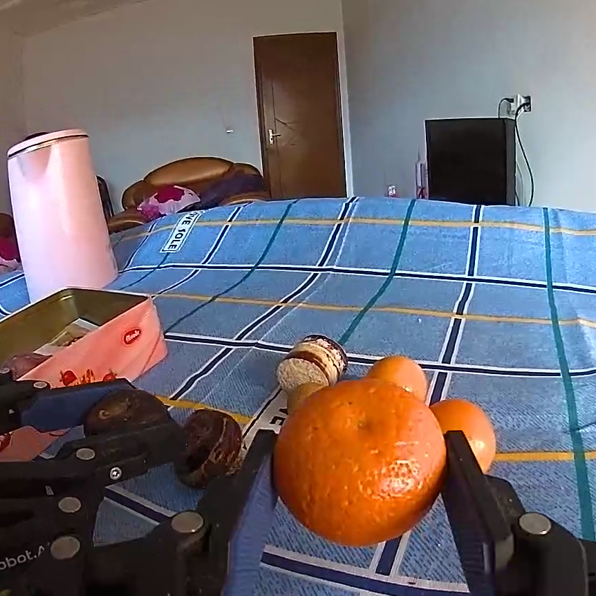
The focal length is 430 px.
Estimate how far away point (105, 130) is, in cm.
338.9
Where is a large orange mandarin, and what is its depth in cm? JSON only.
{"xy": [357, 467], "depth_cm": 9.4}
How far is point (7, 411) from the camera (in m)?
0.13
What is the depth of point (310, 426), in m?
0.10
